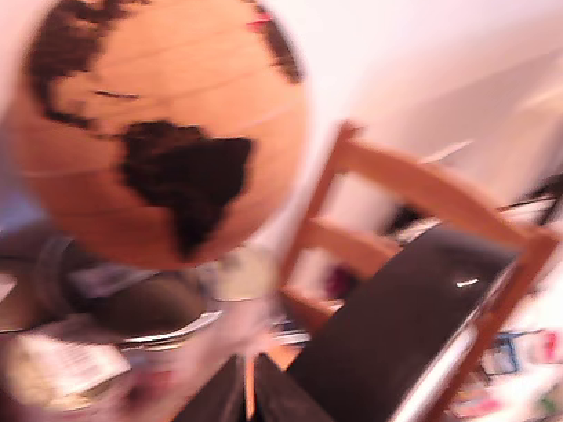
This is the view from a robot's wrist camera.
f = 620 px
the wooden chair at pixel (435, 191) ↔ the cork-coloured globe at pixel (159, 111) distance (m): 0.499
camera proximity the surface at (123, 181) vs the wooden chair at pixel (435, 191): surface at (123, 181)
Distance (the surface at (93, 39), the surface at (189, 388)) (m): 0.367
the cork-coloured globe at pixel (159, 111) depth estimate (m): 0.396
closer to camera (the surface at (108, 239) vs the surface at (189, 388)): surface at (108, 239)
